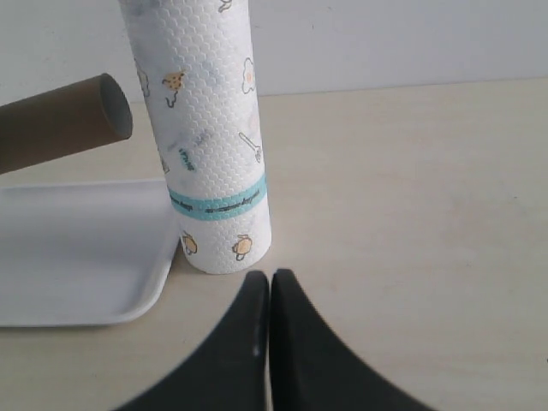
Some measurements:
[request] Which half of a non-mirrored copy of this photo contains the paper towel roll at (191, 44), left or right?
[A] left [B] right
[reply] A
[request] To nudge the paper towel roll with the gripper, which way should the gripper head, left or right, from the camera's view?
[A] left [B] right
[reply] A
